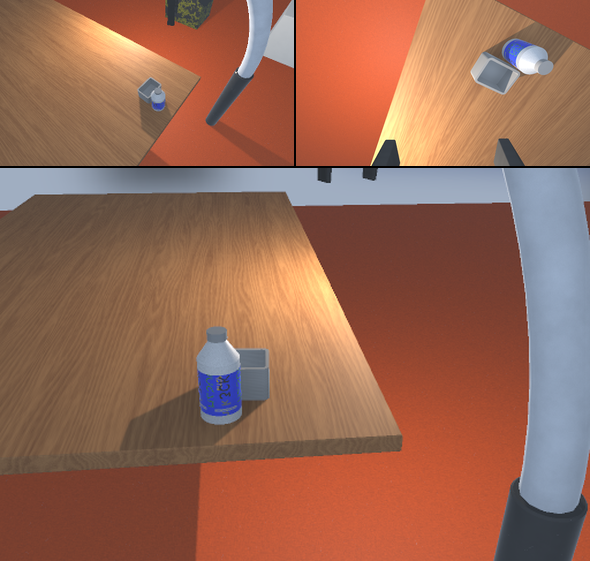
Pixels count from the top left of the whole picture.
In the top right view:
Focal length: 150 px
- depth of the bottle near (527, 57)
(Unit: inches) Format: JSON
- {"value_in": 12.9}
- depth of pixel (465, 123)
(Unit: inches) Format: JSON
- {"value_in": 21.3}
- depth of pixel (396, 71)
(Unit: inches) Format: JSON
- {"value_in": 45.9}
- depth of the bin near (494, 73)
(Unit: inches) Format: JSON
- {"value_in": 18.0}
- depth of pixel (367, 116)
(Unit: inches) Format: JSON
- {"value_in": 52.8}
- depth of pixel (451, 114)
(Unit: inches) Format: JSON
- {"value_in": 20.5}
